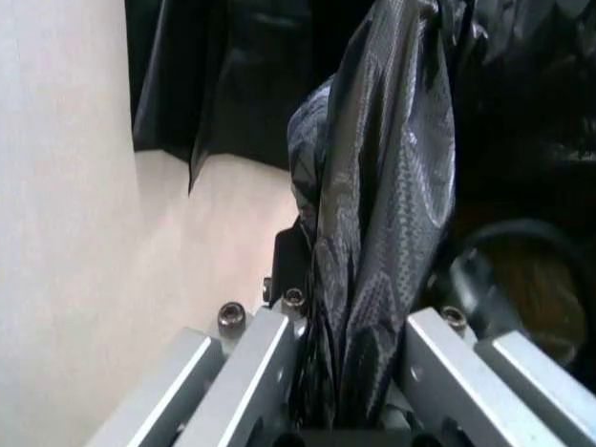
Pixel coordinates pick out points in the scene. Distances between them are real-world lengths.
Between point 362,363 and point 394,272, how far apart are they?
0.065ft

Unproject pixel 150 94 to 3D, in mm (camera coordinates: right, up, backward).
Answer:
(-132, 86, -272)

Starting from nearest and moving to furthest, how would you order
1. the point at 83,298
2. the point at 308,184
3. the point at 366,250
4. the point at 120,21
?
the point at 366,250, the point at 308,184, the point at 120,21, the point at 83,298

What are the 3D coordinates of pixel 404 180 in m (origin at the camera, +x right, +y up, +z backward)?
(0.028, 0.009, -0.082)

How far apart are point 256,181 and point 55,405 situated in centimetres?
31.1

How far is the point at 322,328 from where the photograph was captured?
3.37 inches

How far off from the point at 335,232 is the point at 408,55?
44 millimetres

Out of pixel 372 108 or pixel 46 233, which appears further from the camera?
pixel 46 233

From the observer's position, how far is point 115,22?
27.0 cm

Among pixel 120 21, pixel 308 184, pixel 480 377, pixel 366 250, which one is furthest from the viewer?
pixel 120 21

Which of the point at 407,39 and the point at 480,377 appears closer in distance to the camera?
the point at 480,377

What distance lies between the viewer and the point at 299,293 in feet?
0.32

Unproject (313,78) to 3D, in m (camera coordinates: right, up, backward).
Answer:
(0.017, 0.119, -0.340)

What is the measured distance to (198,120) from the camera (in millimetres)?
304

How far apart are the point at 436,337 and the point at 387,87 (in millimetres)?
52

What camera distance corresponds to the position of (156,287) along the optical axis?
374 mm

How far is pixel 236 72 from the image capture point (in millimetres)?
308

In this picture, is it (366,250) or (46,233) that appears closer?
(366,250)

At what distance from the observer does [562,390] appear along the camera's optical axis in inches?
2.51

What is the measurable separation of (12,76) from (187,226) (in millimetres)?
184

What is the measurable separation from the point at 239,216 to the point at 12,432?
315 mm

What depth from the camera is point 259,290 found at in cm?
45.1

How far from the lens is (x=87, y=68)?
271 millimetres
